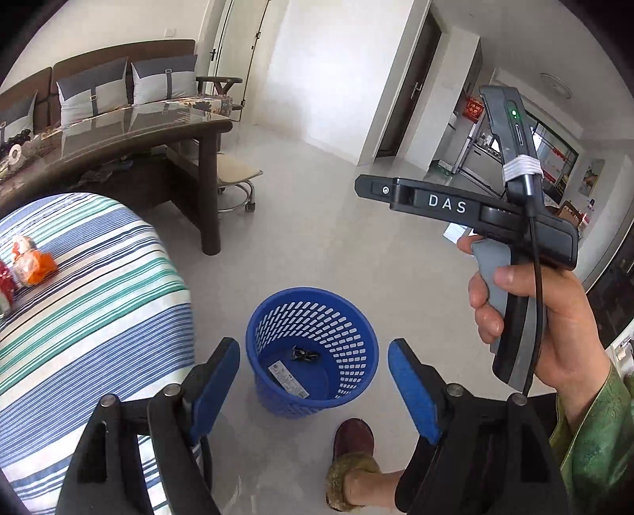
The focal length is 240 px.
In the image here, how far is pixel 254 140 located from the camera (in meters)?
1.94

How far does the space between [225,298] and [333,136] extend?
6.348 ft

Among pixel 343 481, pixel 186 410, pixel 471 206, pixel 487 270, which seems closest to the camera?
pixel 186 410

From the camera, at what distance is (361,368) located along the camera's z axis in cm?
46.0

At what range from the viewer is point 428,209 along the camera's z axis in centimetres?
12.6

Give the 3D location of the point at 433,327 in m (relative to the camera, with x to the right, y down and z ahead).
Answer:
(0.487, 0.217, 0.879)

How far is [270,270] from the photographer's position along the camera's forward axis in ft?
2.83

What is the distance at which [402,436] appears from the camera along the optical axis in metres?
0.55

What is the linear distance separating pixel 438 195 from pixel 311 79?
97.51 inches

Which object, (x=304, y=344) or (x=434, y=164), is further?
(x=434, y=164)

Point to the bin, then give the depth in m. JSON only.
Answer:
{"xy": [312, 349], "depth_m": 0.608}

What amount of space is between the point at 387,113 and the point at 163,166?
78.29 inches

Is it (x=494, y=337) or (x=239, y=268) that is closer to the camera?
(x=494, y=337)

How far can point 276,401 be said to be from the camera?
0.41 metres

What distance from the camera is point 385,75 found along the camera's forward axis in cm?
142.6

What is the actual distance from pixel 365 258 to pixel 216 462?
3.123 feet

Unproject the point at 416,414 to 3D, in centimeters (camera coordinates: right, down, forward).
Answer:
(4.1, 5.6, 7.8)

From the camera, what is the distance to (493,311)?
5.42 inches
